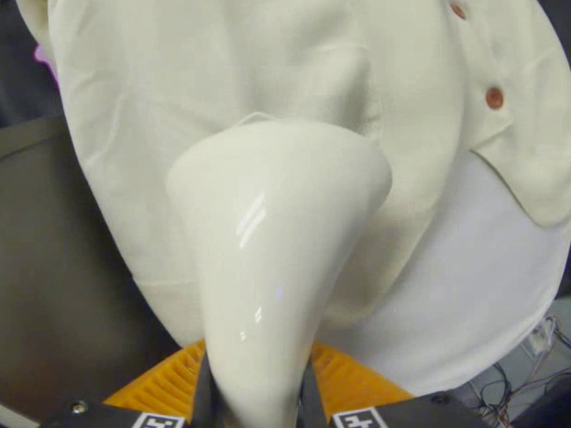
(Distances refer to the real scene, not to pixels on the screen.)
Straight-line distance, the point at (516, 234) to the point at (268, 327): 9in.
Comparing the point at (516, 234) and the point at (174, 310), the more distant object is the point at (516, 234).
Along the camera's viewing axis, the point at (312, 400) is 3in out.
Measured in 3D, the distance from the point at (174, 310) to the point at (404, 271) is 6in.
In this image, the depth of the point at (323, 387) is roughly 4in.
